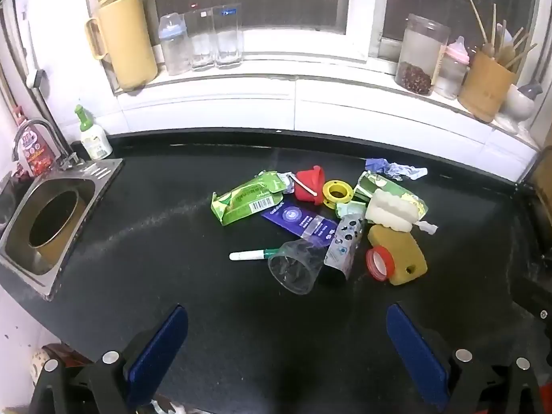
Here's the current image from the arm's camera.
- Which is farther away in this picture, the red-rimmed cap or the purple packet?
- In terms of distance to the camera, between the red-rimmed cap and the purple packet the larger belongs to the purple packet.
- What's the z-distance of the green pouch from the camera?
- The depth at the green pouch is 40cm.
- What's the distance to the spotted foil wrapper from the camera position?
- The depth at the spotted foil wrapper is 35cm.
